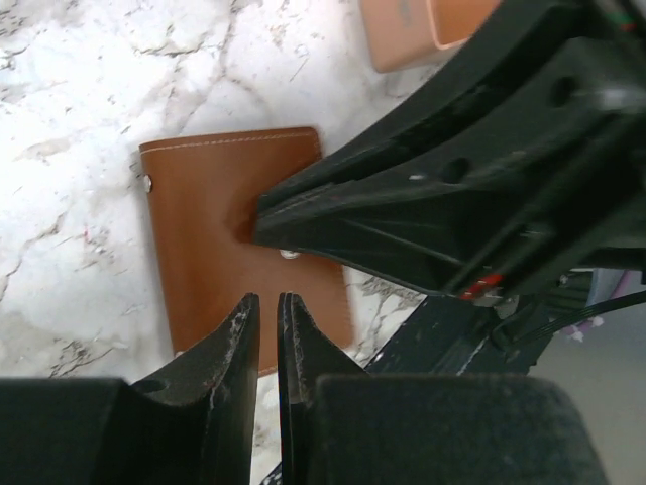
Say the depth of point column 272, row 254. Roughly is fine. Use a full sentence.
Looking through the camera, point column 272, row 254 is about 19cm away.
Say the depth of point column 3, row 119. Roughly is fine. Use a full sentence.
Looking through the camera, point column 3, row 119 is about 15cm away.
Say the depth of point column 223, row 450. Roughly is fine. Use a full sentence.
Looking through the camera, point column 223, row 450 is about 6cm away.
